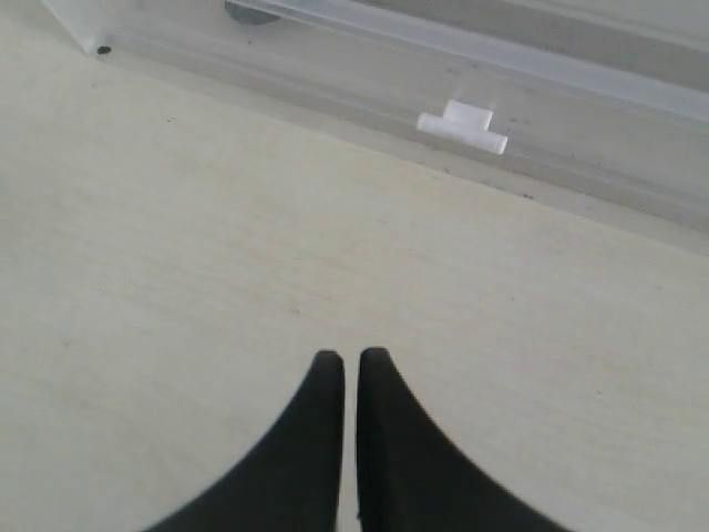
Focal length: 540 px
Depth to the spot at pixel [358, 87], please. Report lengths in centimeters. 22.0 centimeters
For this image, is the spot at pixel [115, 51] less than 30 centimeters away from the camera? yes
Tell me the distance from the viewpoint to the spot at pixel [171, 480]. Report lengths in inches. 7.6 inches
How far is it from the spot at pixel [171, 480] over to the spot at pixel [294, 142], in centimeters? 13.5 centimeters
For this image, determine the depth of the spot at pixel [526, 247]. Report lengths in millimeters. 204 millimeters
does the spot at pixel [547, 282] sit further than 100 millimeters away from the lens yes
